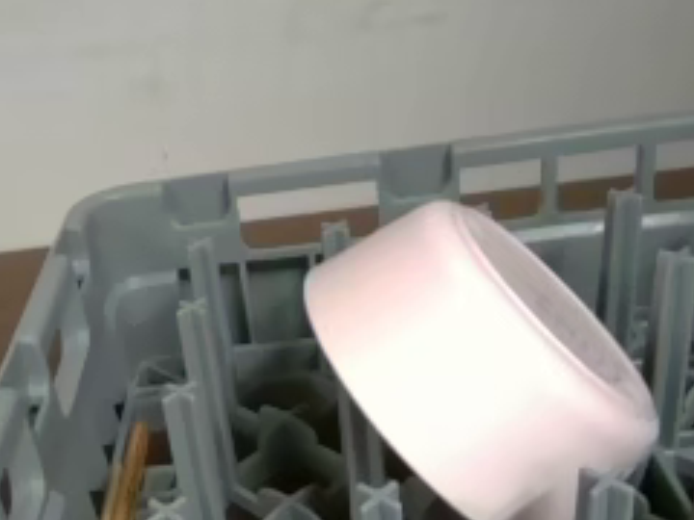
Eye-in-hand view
Report the depth value at pixel column 377, row 134.
(a) 46.1 inches (b) 24.2 inches

(b) 24.2 inches

From the camera's point of view, which is nearer: pixel column 169, row 509 or pixel column 628, row 365?
(a) pixel column 169, row 509 (b) pixel column 628, row 365

(a) pixel column 169, row 509

Which one is deeper in the image, pixel column 284, row 249 or pixel column 209, row 50?
(a) pixel column 284, row 249 (b) pixel column 209, row 50

(b) pixel column 209, row 50

Pixel column 458, row 215 and pixel column 284, row 249: distance?
(a) 5.8 inches (b) 2.7 inches (c) 0.6 inches (d) 1.3 inches

(a) 5.8 inches

Distance of pixel column 172, row 163 from the lens?
(a) 24.0 inches (b) 12.9 inches

(a) 24.0 inches

Pixel column 458, row 215 is how far from the camera?
(a) 6.3 inches (b) 11.9 inches

(b) 11.9 inches

Taking depth into account, what's the distance between pixel column 209, row 50 and pixel column 172, row 163?
(a) 28.7 inches (b) 6.4 inches (c) 13.5 inches (d) 3.0 inches

(d) 3.0 inches

What's the spatial distance between pixel column 169, row 509 and pixel column 628, row 365?
(a) 6.0 inches (b) 3.2 inches

(a) 6.0 inches

